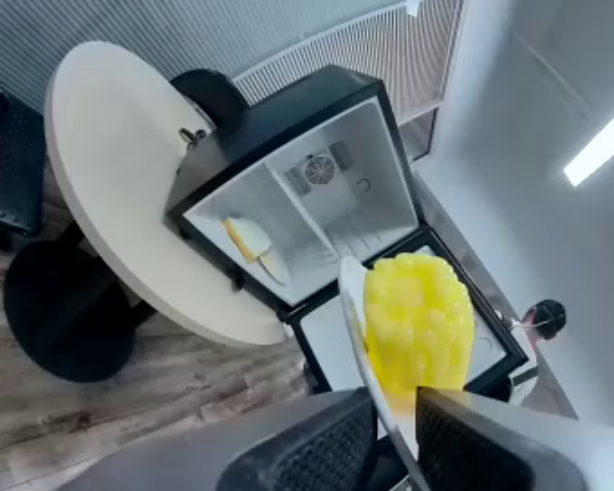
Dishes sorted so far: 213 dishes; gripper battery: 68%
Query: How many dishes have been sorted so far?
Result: 213 dishes
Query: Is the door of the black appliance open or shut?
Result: The door is open.
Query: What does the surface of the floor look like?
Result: It has a wood-grain pattern.
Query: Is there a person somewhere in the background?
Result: Yes, there is.
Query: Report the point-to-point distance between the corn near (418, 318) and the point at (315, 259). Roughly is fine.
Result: ~0.7 meters.
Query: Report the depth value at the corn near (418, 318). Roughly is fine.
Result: ~0.1 meters.
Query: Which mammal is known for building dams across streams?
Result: The beaver
